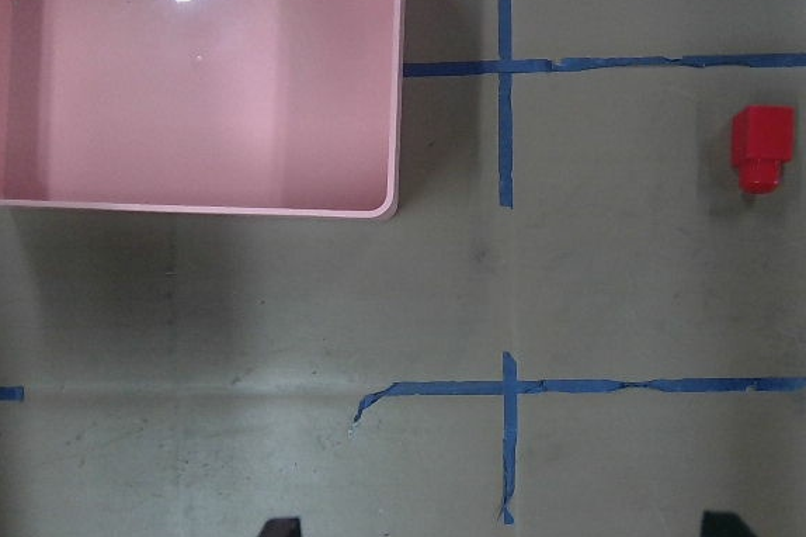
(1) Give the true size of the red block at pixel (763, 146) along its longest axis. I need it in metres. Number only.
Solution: 0.060
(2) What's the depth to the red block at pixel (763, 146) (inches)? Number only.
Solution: 17.7
